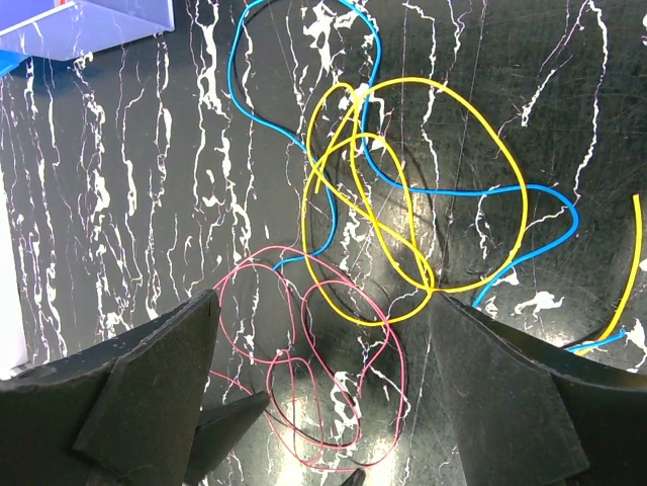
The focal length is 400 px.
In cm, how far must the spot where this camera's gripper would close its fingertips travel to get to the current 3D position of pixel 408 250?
10.3

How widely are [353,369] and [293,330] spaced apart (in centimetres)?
5.4

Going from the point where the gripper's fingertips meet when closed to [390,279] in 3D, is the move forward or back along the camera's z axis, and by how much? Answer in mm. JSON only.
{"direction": "forward", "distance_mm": 98}

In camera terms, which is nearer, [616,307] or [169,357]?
[169,357]

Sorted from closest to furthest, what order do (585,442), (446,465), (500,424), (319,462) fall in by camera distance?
(585,442) → (500,424) → (446,465) → (319,462)

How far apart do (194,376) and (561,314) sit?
17.9 cm

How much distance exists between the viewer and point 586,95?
178mm

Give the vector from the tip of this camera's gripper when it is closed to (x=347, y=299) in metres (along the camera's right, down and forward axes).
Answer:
(0.015, 0.016, 0.118)

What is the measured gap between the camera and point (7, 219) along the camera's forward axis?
537 mm

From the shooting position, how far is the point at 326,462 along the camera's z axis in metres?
0.31

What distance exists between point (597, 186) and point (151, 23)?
31.3cm

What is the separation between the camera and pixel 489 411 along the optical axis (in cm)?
9.5

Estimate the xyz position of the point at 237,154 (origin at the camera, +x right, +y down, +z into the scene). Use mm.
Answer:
(-68, -69, 296)

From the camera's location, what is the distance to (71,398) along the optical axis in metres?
0.06

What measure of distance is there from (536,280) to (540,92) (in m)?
0.09

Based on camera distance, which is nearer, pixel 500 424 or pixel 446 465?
pixel 500 424

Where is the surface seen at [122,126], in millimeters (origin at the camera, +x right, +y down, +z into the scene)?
(-189, -112, 363)

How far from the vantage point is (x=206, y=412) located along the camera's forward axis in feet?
0.86

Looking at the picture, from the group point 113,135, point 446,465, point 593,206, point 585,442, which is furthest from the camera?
point 113,135

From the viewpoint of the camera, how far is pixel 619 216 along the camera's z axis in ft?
0.59

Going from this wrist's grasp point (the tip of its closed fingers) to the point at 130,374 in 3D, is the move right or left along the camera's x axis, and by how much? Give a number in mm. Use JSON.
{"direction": "left", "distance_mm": 39}

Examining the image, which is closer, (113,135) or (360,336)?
(360,336)

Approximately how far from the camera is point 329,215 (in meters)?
0.26

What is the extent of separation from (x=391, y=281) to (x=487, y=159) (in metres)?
0.09

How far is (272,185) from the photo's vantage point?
284mm

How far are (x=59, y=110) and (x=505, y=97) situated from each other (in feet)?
1.45

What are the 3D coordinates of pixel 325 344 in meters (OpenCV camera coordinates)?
(-0.002, 0.070, 0.285)
